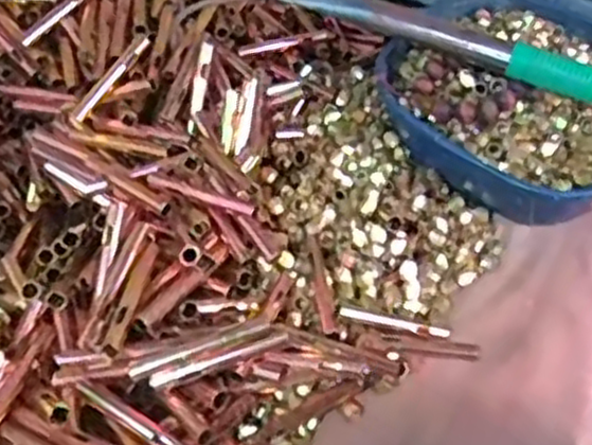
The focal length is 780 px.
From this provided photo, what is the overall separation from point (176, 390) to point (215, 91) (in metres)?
0.247

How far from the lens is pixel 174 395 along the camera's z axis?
1.615 feet

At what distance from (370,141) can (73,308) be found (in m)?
0.247

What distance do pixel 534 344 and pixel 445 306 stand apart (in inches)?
2.62

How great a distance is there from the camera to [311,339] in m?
0.517

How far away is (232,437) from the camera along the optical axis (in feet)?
1.666

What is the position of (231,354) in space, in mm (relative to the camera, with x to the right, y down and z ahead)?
(-37, 77, 491)

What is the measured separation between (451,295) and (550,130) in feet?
0.462

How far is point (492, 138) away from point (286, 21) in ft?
0.885

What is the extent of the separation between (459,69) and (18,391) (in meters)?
0.372

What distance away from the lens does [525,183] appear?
0.530 metres

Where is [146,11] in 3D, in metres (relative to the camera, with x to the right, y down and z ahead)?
(-0.125, -0.180, 0.658)

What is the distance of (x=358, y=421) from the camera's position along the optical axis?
1.691ft

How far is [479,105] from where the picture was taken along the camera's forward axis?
0.557 meters

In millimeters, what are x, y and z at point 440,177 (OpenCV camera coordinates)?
(113, -35, 602)

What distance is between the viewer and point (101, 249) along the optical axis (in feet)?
1.743

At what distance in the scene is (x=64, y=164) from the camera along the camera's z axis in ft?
1.978

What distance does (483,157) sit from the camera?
1.825 ft
